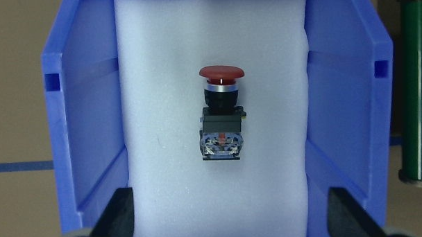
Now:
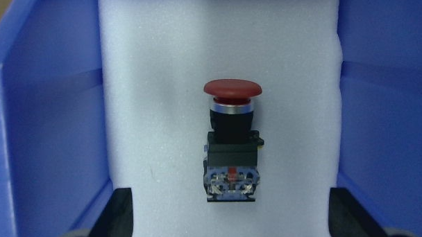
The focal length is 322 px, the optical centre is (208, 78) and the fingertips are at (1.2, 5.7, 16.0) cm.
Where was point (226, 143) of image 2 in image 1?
[217, 115]
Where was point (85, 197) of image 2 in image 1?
[107, 158]
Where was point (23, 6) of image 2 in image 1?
[68, 11]
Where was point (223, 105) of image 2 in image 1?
[214, 85]
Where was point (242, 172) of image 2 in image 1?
[229, 137]
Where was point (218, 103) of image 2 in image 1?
[211, 84]
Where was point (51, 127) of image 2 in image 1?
[87, 100]
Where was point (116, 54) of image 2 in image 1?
[129, 46]
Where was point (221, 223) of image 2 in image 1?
[214, 179]
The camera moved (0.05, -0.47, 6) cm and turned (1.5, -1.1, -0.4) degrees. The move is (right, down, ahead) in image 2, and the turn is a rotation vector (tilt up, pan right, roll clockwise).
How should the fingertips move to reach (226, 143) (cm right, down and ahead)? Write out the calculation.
Same point in image 1: (217, 115)
Lens distortion: small, but the shift is too small to rely on once the turn is undone
Depth by eye ≈ 20.8 cm
Right of the camera = (x - centre x) * depth / focal length = (226 - 208) * 20.8 / 322 = 1.2 cm
Down from the camera = (y - centre y) * depth / focal length = (143 - 78) * 20.8 / 322 = 4.2 cm
From the fingertips = (right, down, depth) - fingertips = (1.2, 4.2, 20.8) - (1.2, 5.7, 16.0) = (0.0, -1.5, 4.8) cm
Between the fingers? no
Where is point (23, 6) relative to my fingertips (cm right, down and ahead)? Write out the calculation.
Same point in image 1: (68, 11)
Lens distortion: small
With the camera's turn undone = (68, 11) rotated by (-1.5, 1.1, 0.4) degrees = (76, 19)
Shift in x = 76 - 23 = 53 px
Pixels from centre = 76 - 208 = -132 px
Depth = (focal length * move right - pixels from centre * move ahead) / shift = (322 * 0.05 - (-132) * 6) / 53 = (16.1 - (-792)) / 53 = 808.1 / 53 = 15.2 cm
Right of the camera = (x - centre x) * depth / focal length = (23 - 208) * 15.2 / 322 = -8.7 cm
Down from the camera = (y - centre y) * depth / focal length = (6 - 78) * 15.2 / 322 = -3.4 cm
From the fingertips = (right, down, depth) - fingertips = (-8.7, -3.4, 15.2) - (1.2, 5.7, 16.0) = (-9.9, -9.1, -0.8) cm
Between the fingers? no
